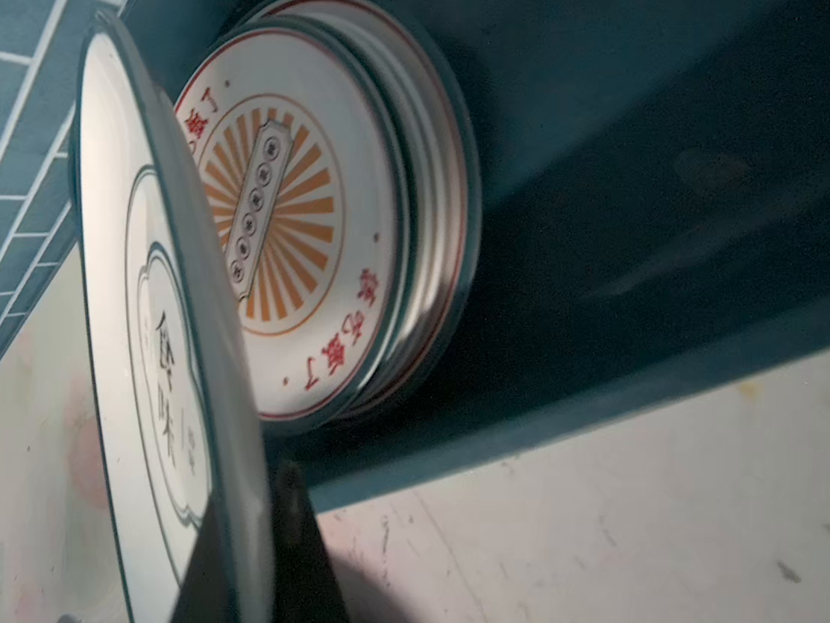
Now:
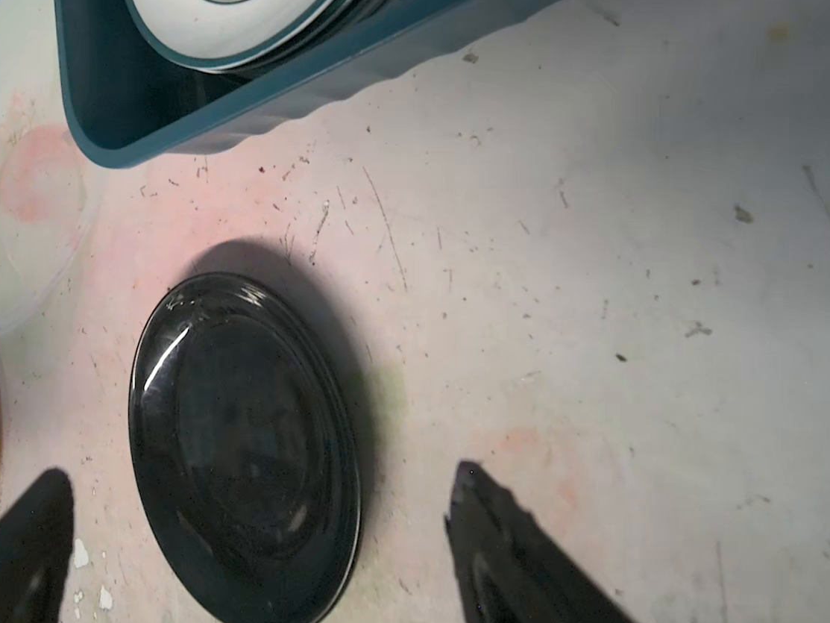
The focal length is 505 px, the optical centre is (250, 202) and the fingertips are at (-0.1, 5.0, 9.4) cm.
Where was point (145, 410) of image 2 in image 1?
out of view
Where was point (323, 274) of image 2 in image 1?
[401, 597]
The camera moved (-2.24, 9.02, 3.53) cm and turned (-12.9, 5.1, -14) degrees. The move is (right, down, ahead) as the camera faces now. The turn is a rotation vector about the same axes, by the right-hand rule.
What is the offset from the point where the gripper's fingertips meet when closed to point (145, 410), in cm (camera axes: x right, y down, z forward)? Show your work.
Match in image 1: out of view, so can't triangulate
Estimated depth ≈ 28.8 cm
Right of the camera ≈ -6.0 cm
Down from the camera ≈ 11.1 cm
From the fingertips = (right, down, depth) − fingertips = (-6.0, 11.1, 28.8) − (-0.1, 5.0, 9.4) = (-5.9, 6.1, 19.4) cm
Between the fingers? no
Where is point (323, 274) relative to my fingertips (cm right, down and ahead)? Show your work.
Match in image 1: (401, 597)
Lens distortion: small, but non-square pixels can throw off triangulation
Estimated depth ≈ 22.9 cm
Right of the camera ≈ 3.3 cm
Down from the camera ≈ 3.1 cm
From the fingertips = (right, down, depth) − fingertips = (3.3, 3.1, 22.9) − (-0.1, 5.0, 9.4) = (3.4, -1.9, 13.5) cm
Between the fingers? no
